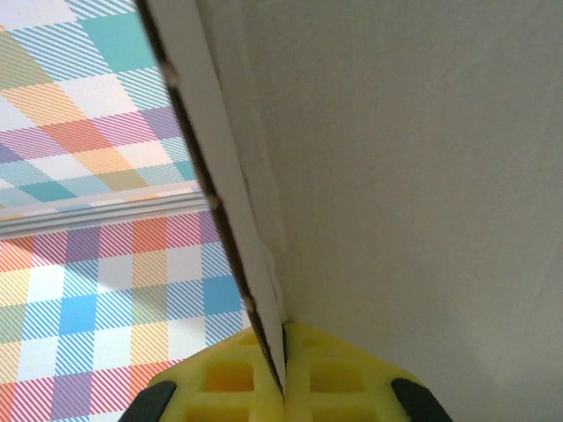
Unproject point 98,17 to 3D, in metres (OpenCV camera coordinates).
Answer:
(-0.221, -0.241, 0.422)

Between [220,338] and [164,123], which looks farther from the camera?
[220,338]

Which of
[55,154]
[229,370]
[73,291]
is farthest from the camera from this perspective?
[73,291]

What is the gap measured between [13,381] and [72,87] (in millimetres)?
692

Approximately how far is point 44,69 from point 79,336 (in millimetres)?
605

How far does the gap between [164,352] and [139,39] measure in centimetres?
64.2

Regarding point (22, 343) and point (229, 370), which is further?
point (22, 343)

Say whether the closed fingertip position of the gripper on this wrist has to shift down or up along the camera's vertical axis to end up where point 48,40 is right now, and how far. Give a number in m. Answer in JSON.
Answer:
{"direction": "up", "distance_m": 0.257}

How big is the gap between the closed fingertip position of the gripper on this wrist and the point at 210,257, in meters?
0.78

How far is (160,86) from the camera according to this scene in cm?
54.0

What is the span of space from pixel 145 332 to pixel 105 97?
528 millimetres

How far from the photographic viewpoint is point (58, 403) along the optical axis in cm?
75.5

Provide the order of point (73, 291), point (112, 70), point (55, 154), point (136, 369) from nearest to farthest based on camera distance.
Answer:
point (112, 70) < point (55, 154) < point (136, 369) < point (73, 291)

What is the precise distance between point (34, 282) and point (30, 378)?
8.68 inches

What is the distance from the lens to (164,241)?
875 mm

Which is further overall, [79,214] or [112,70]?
[79,214]

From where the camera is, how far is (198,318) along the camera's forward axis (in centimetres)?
80.2

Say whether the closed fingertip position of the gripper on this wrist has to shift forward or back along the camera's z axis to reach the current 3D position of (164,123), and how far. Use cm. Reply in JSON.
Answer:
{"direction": "forward", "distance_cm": 53.1}

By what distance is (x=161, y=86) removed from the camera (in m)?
0.54

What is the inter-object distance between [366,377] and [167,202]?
0.88m

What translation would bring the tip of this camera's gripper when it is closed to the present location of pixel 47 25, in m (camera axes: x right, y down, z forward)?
(-0.286, -0.266, 0.332)

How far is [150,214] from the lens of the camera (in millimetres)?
899

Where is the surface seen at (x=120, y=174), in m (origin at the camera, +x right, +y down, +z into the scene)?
(-0.347, -0.084, 0.763)

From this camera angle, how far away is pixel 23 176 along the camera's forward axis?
0.71m

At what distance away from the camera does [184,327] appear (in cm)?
79.6

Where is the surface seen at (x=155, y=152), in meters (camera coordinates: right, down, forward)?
(-0.248, -0.122, 0.701)

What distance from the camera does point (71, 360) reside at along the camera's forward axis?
0.79 meters
